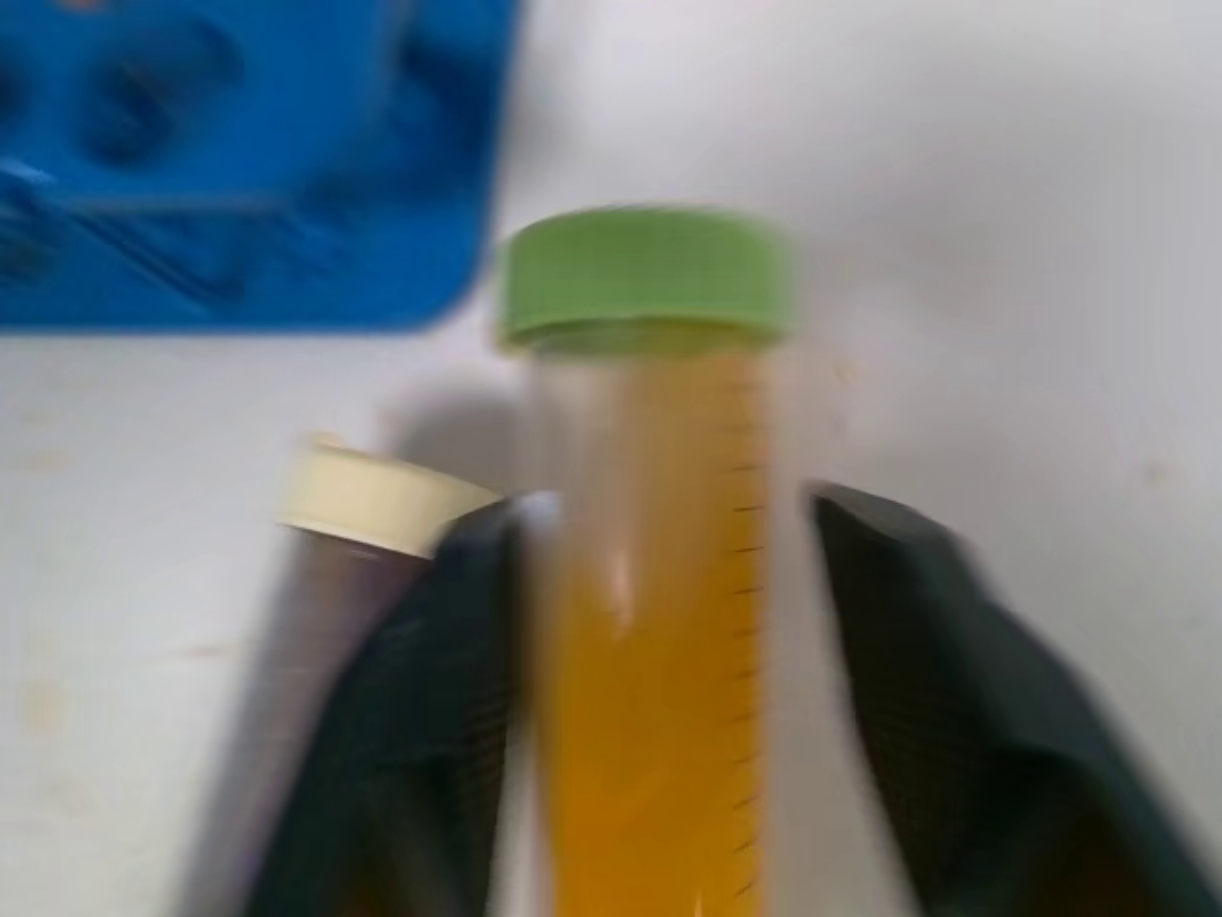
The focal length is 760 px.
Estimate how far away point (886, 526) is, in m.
0.086
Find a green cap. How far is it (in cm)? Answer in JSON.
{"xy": [617, 262], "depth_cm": 8.7}
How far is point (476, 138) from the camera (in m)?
0.140
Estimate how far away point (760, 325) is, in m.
0.093
